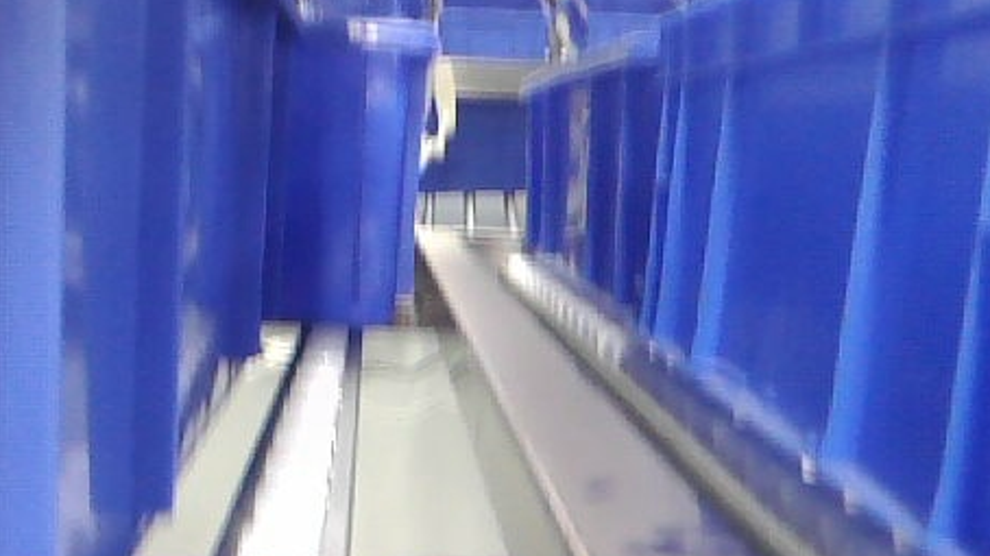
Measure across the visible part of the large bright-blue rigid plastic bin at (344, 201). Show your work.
Physical span ~ 18.2 cm
Opposite edges: (334, 322), (361, 18)
Span in pixels = sqrt((361 - 334)**2 + (322 - 18)**2) = 305 px
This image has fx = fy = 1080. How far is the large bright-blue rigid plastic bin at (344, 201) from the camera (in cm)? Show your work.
Depth = focal length * physical span / span in pixels = 1080 * 18.2 / 305 = 64.4 cm
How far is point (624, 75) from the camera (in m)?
0.599
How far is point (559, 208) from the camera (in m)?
0.772
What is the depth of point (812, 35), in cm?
36.6
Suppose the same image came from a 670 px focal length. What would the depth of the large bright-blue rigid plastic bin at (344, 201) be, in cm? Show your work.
Depth = focal length * physical span / span in pixels = 670 * 18.2 / 305 = 40.0 cm
